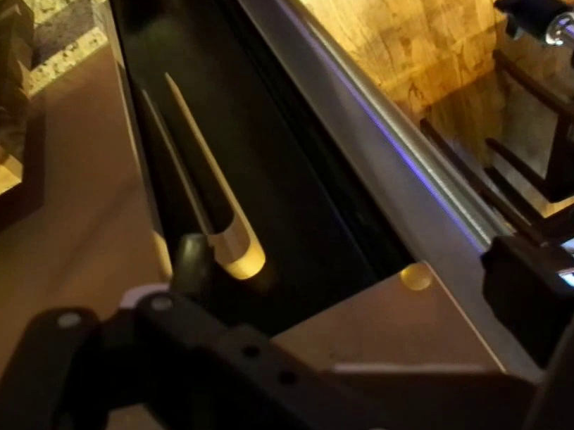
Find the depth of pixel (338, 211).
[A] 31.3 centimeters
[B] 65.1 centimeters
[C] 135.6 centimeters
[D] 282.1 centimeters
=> A
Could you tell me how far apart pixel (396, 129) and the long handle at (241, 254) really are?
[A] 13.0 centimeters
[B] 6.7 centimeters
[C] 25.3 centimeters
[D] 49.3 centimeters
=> A
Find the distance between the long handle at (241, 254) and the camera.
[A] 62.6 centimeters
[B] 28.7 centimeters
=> B
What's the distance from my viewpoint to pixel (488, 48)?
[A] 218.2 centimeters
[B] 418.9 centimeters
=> A
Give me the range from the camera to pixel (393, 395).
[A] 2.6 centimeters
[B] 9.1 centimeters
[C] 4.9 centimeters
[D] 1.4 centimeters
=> B
